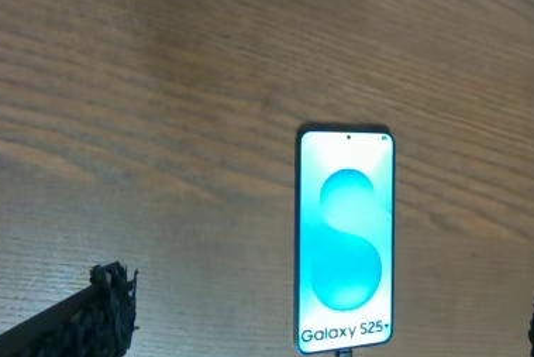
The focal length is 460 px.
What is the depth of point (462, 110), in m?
0.38
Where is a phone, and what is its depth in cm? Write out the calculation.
Location: (345, 151)
Edge pixels: (343, 348), (346, 126)
Size in pixels = sqrt((346 - 343)^2 + (348 - 126)^2) = 222 px
Physical size: about 15.9 cm
Depth = focal length * physical size / size in pixels = 460 * 15.9 / 222 = 32.9 cm
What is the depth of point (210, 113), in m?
0.31
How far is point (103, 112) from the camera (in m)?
0.28
